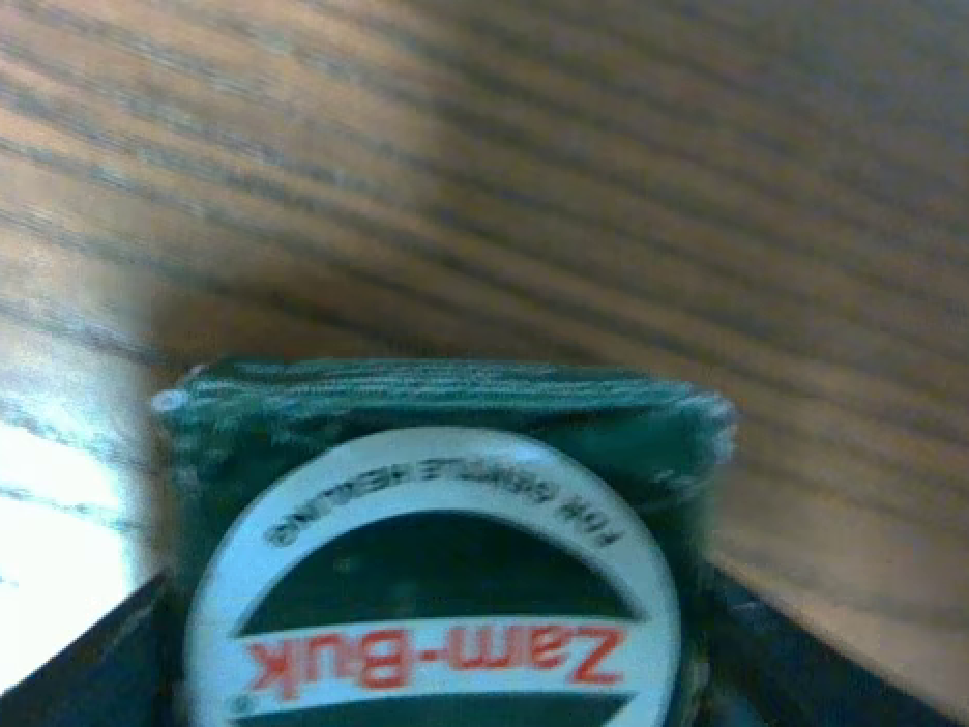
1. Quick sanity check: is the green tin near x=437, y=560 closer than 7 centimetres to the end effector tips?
yes
